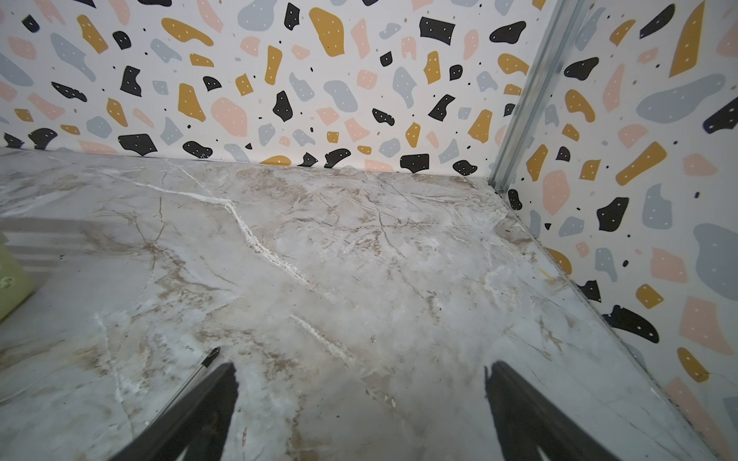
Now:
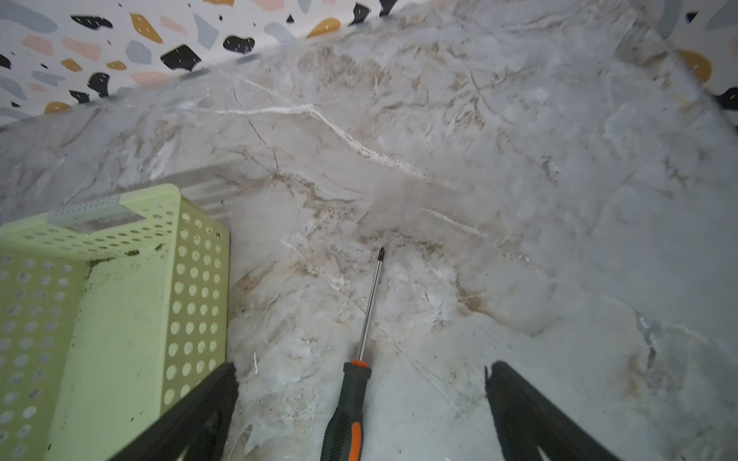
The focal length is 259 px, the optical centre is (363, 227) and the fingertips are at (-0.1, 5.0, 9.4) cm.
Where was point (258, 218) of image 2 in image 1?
[89, 282]
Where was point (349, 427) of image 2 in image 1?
out of view
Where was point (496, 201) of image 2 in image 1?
[373, 325]
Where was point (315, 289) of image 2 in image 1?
[87, 393]
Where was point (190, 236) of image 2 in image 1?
out of view
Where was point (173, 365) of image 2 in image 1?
out of view
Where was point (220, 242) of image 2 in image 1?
[1, 295]
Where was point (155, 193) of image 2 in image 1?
out of view
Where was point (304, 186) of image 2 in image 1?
[172, 262]
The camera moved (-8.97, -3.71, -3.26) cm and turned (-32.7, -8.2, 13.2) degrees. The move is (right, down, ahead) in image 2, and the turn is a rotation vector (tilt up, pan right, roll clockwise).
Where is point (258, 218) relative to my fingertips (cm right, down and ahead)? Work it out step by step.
Match in image 1: (89, 282)
Lens distortion: small
With the camera's turn undone = (89, 282) rotated by (32.7, 8.2, -13.2) degrees = (161, 184)
Parallax in x = 161 - 258 = -97 px
Pixels from centre = 161 - 363 = -202 px
Depth = (focal length * move right - pixels from centre * move ahead) / parallax = (259 * (-8.97) - (-202) * (-3.26)) / (-97) = (-2323.23 - 658.52) / (-97) = -2981.75 / (-97) = 30.7 cm
Right of the camera = (x - centre x) * depth / focal length = (258 - 363) * 30.7 / 259 = -12.4 cm
Down from the camera = (y - centre y) * depth / focal length = (218 - 227) * 30.7 / 259 = -1.1 cm
From the fingertips = (right, down, depth) - fingertips = (-12.4, -1.1, 30.7) - (-0.1, 5.0, 9.4) = (-12.3, -6.1, 21.3) cm
Between the fingers? no
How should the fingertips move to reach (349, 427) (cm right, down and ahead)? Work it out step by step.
Match in image 1: out of view, so can't triangulate
Depth by eye: about 20.1 cm
Right of the camera: about -1.1 cm
Down from the camera: about 14.6 cm
From the fingertips = (right, down, depth) - fingertips = (-1.1, 14.6, 20.1) - (-0.1, 5.0, 9.4) = (-1.0, 9.6, 10.7) cm
Between the fingers? no
